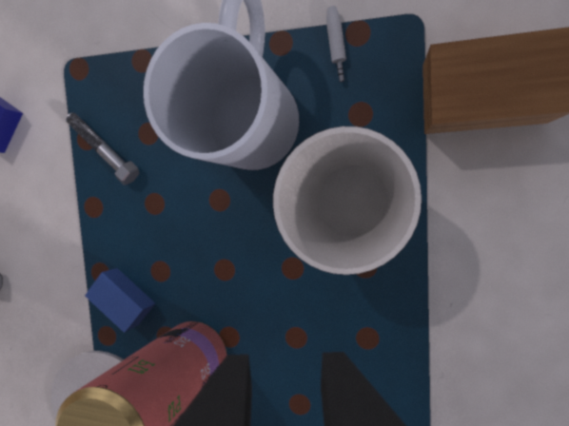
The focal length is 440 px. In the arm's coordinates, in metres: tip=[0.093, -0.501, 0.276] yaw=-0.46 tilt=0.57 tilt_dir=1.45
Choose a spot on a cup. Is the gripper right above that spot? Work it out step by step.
Cup: pixel (346, 200)
Where the gripper would land: (338, 268)
Error right in the image ≈ 0.006 m
Error up in the image ≈ 0.050 m
Image right, in the arm's axes = (cos(yaw), sin(yaw)) = (cos(-0.46), sin(-0.46)) = (0.896, -0.444)
Image up, in the arm's axes = (-sin(yaw), cos(yaw)) = (0.444, 0.896)
Move = error right · image right + error up · image up = 0.006 · (0.896, -0.444) + 0.050 · (0.444, 0.896) = (0.028, 0.042) m
Target = tip + move = (0.093, -0.501) + (0.028, 0.042) = (0.121, -0.459) m
Length of the move = √(0.028² + 0.042²) = 0.050 m
Lined up (within 0.02 m)? 0.050 ≥ 0.02, so no
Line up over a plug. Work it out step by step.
Plug: pixel (336, 39)
Where the gripper would land: (338, 268)
Error right in the image ≈ 0.000 m
Error up in the image ≈ 0.157 m
Image right, in the arm's axes = (cos(yaw), sin(yaw)) = (cos(-0.46), sin(-0.46)) = (0.896, -0.444)
Image up, in the arm's axes = (-sin(yaw), cos(yaw)) = (0.444, 0.896)
Move = error right · image right + error up · image up = 0.000 · (0.896, -0.444) + 0.157 · (0.444, 0.896) = (0.070, 0.141) m
Target = tip + move = (0.093, -0.501) + (0.070, 0.141) = (0.163, -0.360) m
Length of the move = √(0.070² + 0.141²) = 0.157 m
Already lined up (within 0.02 m)? 0.157 ≥ 0.02, so no
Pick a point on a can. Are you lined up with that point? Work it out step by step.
Can: pixel (136, 403)
Where the gripper would land: (338, 268)
Error right in the image ≈ -0.095 m
Error up in the image ≈ -0.052 m
Image right, in the arm's axes = (cos(yaw), sin(yaw)) = (cos(-0.46), sin(-0.46)) = (0.896, -0.444)
Image up, in the arm's axes = (-sin(yaw), cos(yaw)) = (0.444, 0.896)
Move = error right · image right + error up · image up = -0.095 · (0.896, -0.444) + (-0.052) · (0.444, 0.896) = (-0.108, -0.004) m
Target = tip + move = (0.093, -0.501) + (-0.108, -0.004) = (-0.015, -0.505) m
Length of the move = √((-0.108)² + (-0.004)²) = 0.108 m
Lined up (within 0.02 m)? 0.108 ≥ 0.02, so no
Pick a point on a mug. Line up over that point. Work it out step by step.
Mug: pixel (221, 93)
Where the gripper would land: (338, 268)
Error right in the image ≈ -0.084 m
Error up in the image ≈ 0.129 m
Image right, in the arm's axes = (cos(yaw), sin(yaw)) = (cos(-0.46), sin(-0.46)) = (0.896, -0.444)
Image up, in the arm's axes = (-sin(yaw), cos(yaw)) = (0.444, 0.896)
Move = error right · image right + error up · image up = -0.084 · (0.896, -0.444) + 0.129 · (0.444, 0.896) = (-0.018, 0.153) m
Target = tip + move = (0.093, -0.501) + (-0.018, 0.153) = (0.075, -0.348) m
Length of the move = √((-0.018)² + 0.153²) = 0.154 m
Already lined up (within 0.02 m)? 0.154 ≥ 0.02, so no
